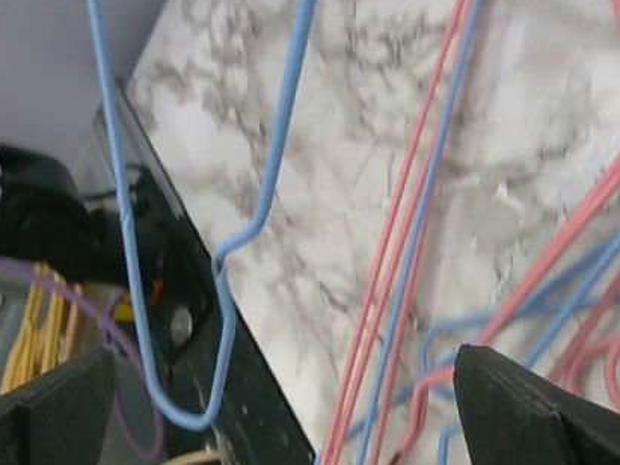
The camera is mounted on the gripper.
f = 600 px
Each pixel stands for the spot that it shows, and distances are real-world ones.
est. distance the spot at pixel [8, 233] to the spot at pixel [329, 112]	0.232m
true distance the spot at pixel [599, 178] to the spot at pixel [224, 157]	0.303m
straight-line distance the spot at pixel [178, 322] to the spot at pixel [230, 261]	0.071m
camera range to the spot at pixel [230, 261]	0.440m
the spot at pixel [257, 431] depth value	0.374m
